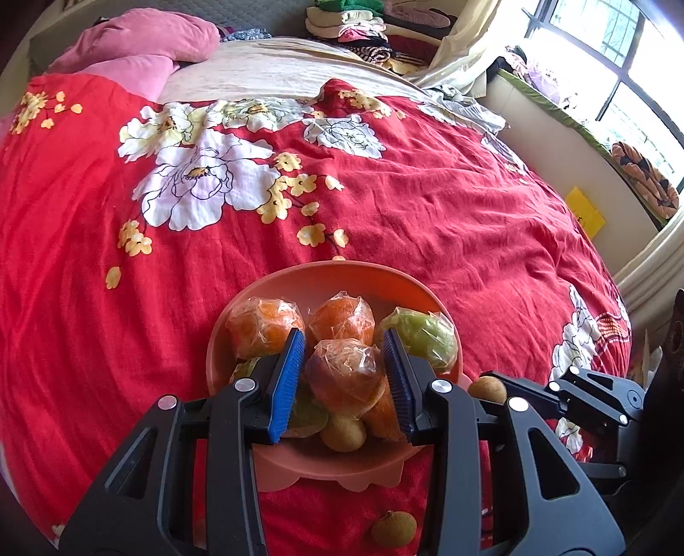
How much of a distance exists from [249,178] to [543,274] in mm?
326

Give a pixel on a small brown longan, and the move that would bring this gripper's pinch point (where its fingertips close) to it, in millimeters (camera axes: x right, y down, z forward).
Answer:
(343, 433), offset (1, 49, -10)

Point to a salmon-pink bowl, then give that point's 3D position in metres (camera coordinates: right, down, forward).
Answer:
(325, 282), at (-0.010, 0.006, 0.170)

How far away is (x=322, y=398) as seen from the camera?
10.8 cm

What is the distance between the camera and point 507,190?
0.962ft

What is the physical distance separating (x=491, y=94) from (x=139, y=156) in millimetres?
1992

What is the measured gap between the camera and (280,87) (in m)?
0.443

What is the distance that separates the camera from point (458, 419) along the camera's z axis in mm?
61

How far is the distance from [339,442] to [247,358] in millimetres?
67

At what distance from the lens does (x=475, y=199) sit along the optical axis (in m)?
0.270

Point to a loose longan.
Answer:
[393, 528]

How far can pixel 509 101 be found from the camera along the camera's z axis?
1.196m

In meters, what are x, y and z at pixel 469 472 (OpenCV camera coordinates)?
(0.030, 0.046, 0.043)

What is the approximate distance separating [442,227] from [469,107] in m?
1.338

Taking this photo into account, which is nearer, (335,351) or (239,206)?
(335,351)

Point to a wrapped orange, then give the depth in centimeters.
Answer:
(344, 377), 10.5 centimeters

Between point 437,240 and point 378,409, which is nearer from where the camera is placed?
point 378,409

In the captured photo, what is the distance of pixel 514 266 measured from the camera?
0.242 meters

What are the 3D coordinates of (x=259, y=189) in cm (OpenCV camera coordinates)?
(-7.0, -7.3, 21.2)

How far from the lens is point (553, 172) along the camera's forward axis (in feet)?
3.685

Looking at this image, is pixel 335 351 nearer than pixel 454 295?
Yes
